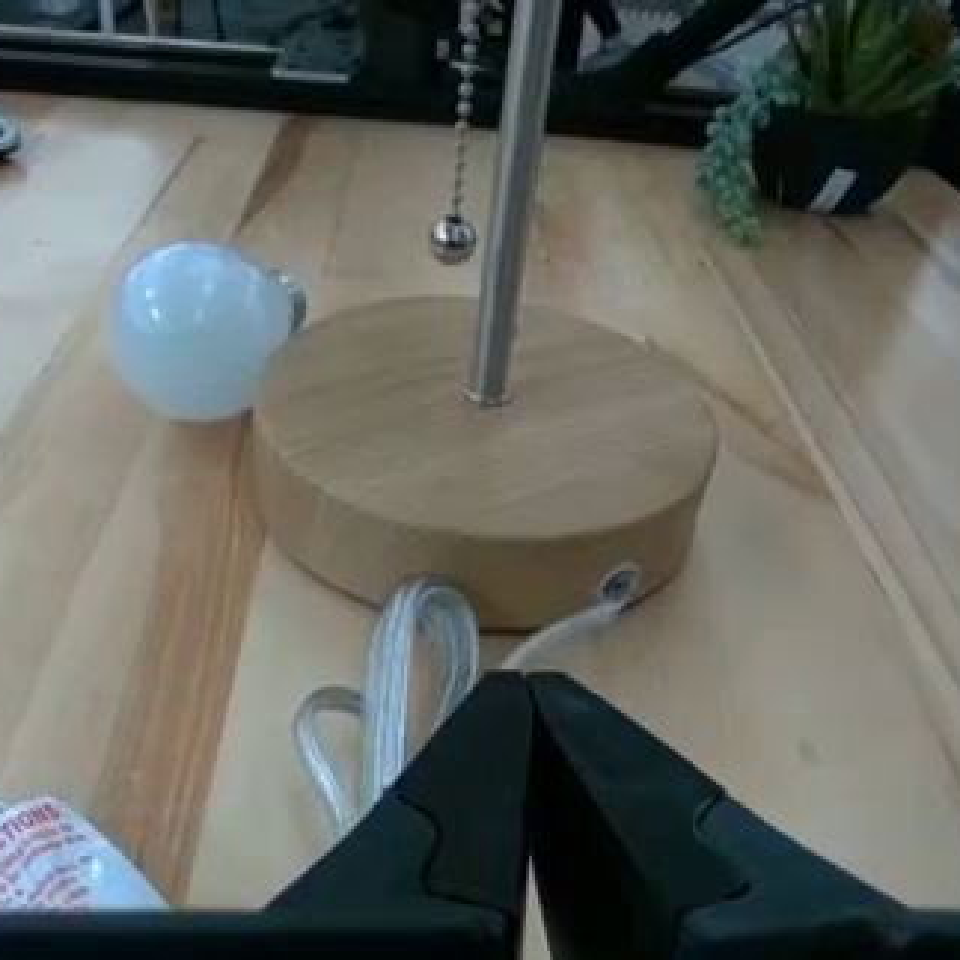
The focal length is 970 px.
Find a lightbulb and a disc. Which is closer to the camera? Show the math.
Lightbulb: at (203, 316), depth ≈ 29.8 cm
Disc: at (512, 494), depth ≈ 25.4 cm
Comparison: 25.4 < 29.8
Closer: disc
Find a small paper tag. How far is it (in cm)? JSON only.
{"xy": [842, 176], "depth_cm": 53.5}
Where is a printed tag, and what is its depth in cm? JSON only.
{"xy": [31, 863], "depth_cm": 17.7}
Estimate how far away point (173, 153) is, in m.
0.55
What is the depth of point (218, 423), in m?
0.33
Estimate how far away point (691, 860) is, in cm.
6.3
